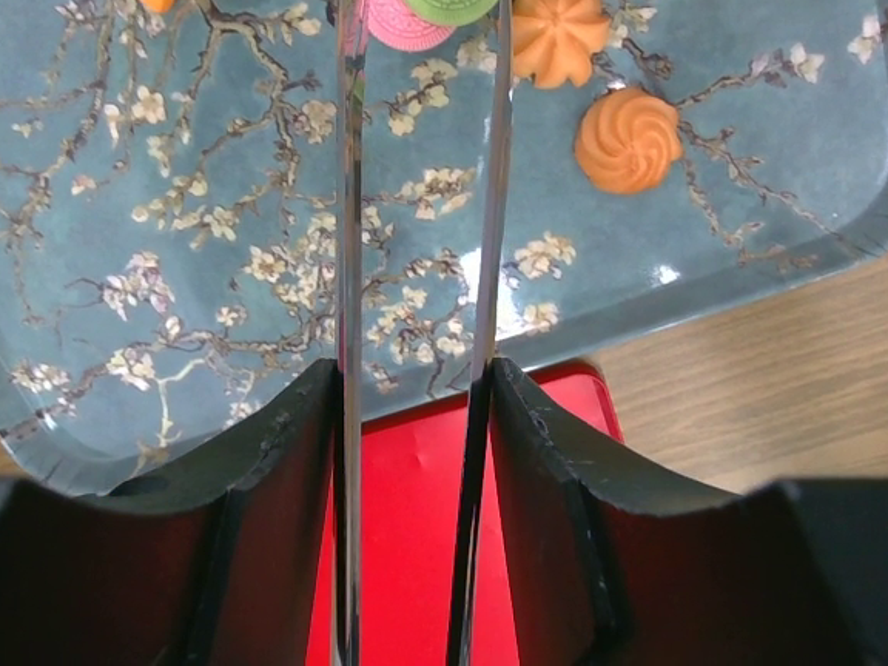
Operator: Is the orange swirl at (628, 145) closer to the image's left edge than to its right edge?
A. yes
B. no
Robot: B
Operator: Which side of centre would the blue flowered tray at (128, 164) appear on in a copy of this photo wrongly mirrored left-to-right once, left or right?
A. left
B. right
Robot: B
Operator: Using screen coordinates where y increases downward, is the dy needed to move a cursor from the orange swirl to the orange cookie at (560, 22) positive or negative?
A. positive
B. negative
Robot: B
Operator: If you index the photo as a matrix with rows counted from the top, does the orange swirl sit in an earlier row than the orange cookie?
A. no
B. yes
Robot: A
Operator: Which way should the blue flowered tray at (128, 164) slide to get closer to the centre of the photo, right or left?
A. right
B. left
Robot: A
